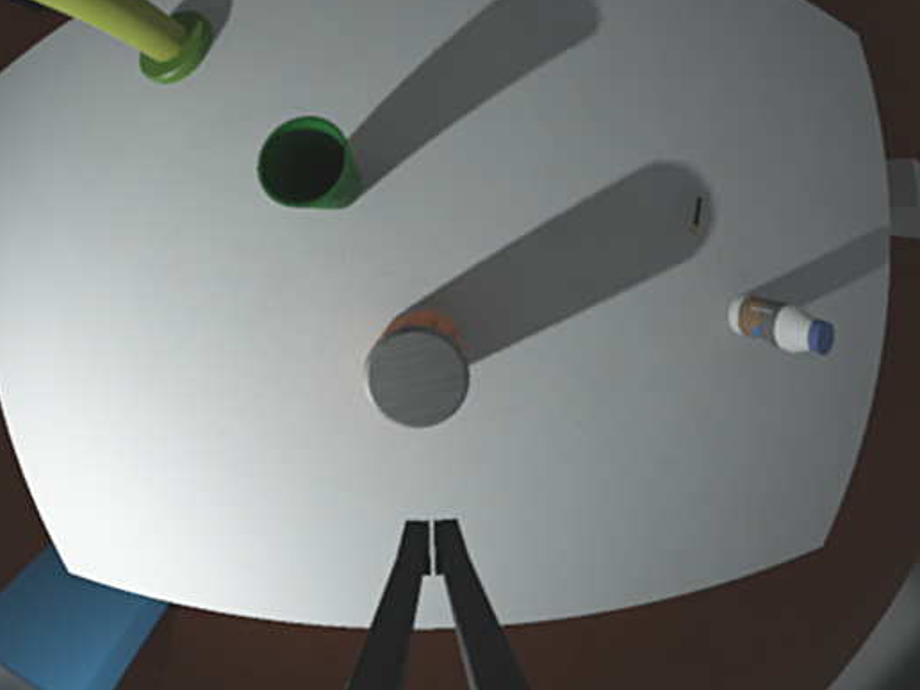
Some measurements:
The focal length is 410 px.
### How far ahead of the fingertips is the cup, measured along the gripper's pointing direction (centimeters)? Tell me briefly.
About 24.5 centimeters.

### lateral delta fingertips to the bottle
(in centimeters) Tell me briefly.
About 32.8 centimeters to the right, I think.

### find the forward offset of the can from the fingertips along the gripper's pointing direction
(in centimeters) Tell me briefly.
16.1 centimeters.

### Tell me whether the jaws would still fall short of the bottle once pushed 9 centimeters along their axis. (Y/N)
Y

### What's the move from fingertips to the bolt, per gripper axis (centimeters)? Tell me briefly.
27.3 centimeters to the right, 14.2 centimeters up and 25.6 centimeters forward.

